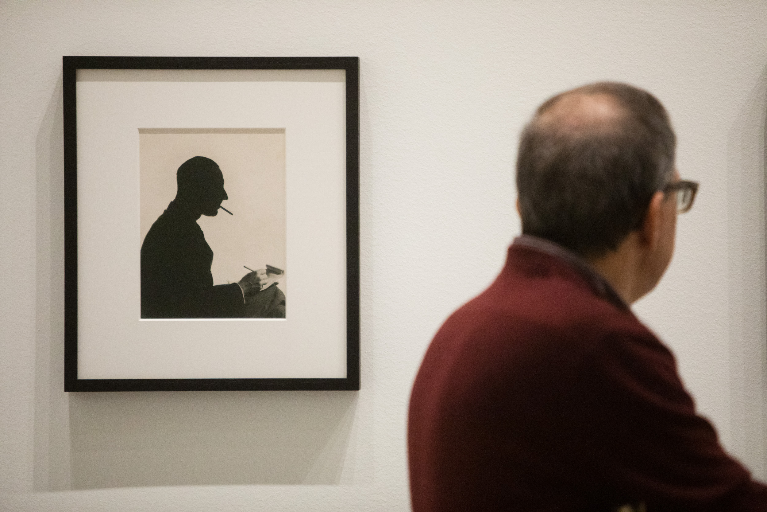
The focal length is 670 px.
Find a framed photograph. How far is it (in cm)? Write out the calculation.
Location: (210, 223)
Endpoints: (210, 388), (212, 57)
Size in pixels = sqrt((212 - 210)**2 + (388 - 57)**2) = 331 px
True size ~ 50.2 cm
Distance = focal length * true size / size in pixels = 670 * 50.2 / 331 = 101.6 cm
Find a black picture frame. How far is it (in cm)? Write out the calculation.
Location: (72, 226)
Endpoints: (198, 390), (221, 58)
Size in pixels = sqrt((221 - 198)**2 + (390 - 58)**2) = 333 px
True size ~ 49.8 cm
Distance = focal length * true size / size in pixels = 670 * 49.8 / 333 = 100.2 cm
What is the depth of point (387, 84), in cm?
103.4
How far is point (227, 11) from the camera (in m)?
1.029
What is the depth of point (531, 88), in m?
1.033
